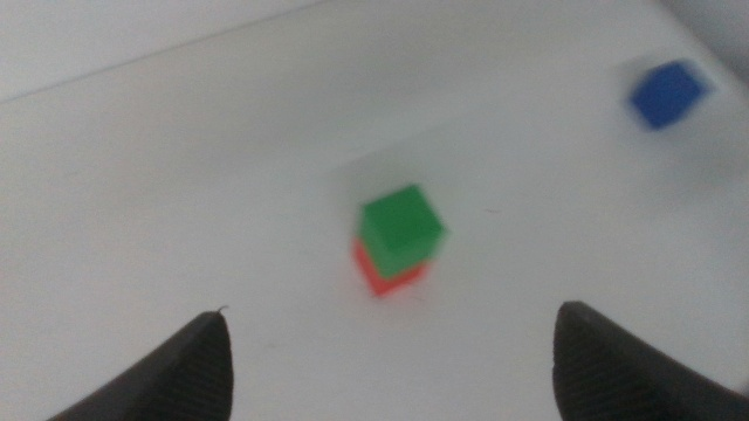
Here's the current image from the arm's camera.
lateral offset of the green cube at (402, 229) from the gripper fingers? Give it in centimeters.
right: 1.7 cm
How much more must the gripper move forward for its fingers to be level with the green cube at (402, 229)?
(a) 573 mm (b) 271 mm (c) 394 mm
b
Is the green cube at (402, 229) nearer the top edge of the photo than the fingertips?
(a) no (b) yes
b
